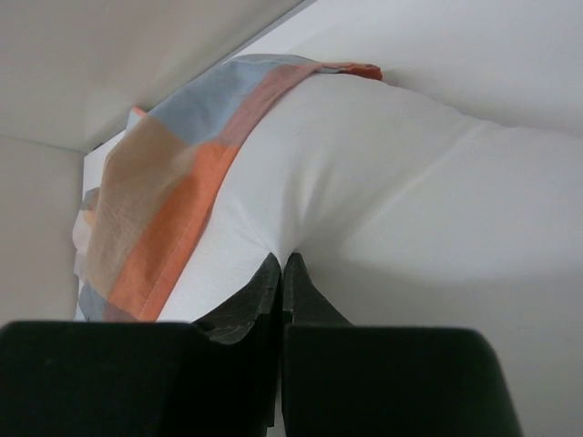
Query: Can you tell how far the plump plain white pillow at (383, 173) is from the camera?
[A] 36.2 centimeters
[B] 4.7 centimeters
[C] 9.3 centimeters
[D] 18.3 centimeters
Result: [D] 18.3 centimeters
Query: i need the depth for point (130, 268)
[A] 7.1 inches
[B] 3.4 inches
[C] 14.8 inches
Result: [A] 7.1 inches
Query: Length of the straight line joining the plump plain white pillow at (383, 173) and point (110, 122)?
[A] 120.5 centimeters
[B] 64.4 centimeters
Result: [B] 64.4 centimeters
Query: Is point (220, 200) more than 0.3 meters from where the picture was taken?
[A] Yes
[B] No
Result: [B] No
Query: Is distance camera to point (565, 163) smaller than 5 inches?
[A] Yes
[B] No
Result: [B] No
